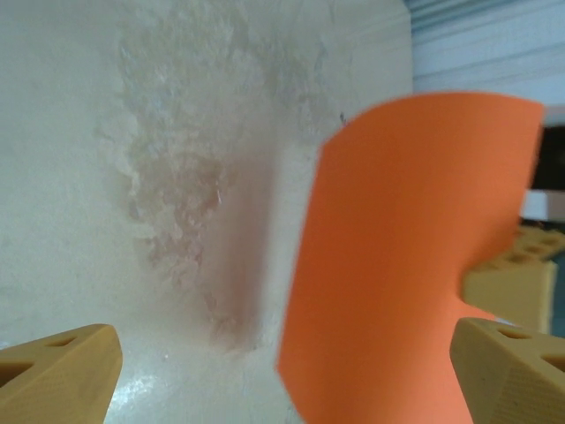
Query: Along the approach direction, how far is the smooth orange paper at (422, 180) past the fingertips? In centimetres, please. Tell me briefly.
Result: 9.7 centimetres along the approach axis.
Query: Lateral shift needed to align the end effector with the smooth orange paper? In centimetres, please. Reply in plain English.
Result: 7.2 centimetres right to line up with the smooth orange paper.
Query: How big a vertical shift, in the gripper's own frame, aims the gripper at the smooth orange paper? In centimetres, please. Tell me briefly.
Result: It's 0.8 centimetres up.
